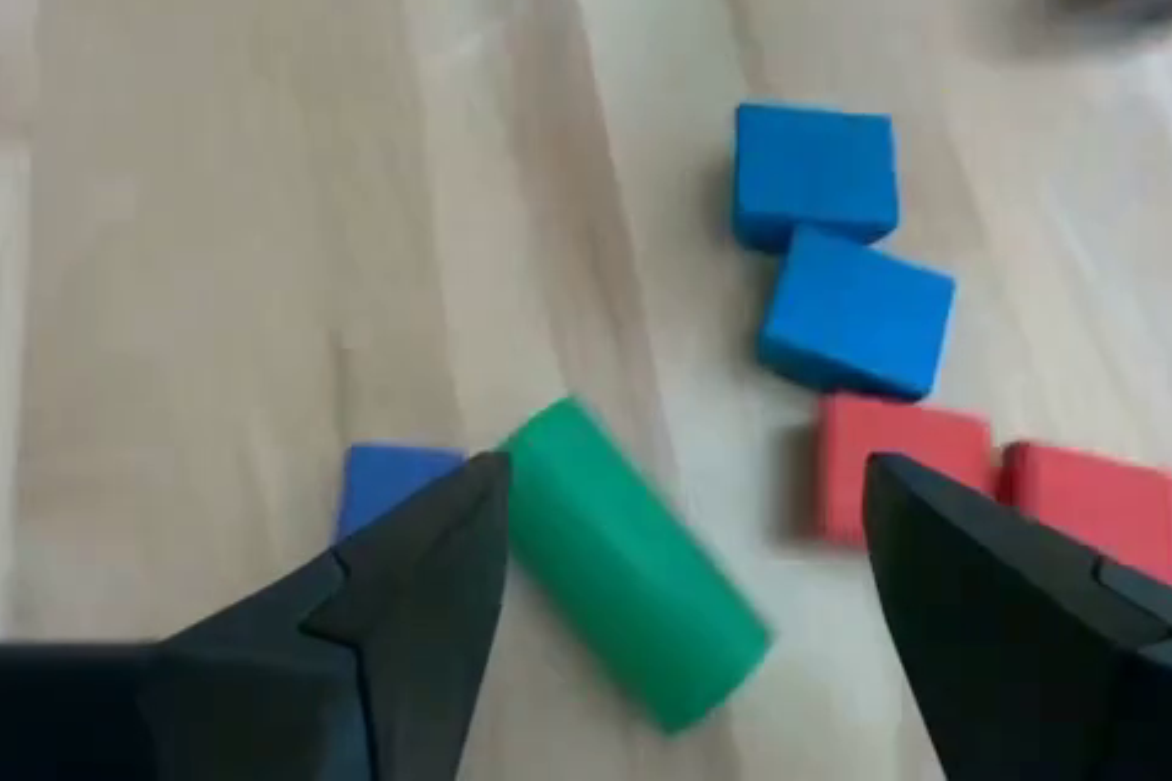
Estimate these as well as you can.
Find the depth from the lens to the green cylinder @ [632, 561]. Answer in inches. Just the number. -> 5.8
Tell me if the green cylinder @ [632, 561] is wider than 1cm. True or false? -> True.
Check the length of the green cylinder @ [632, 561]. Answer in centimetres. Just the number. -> 6.2
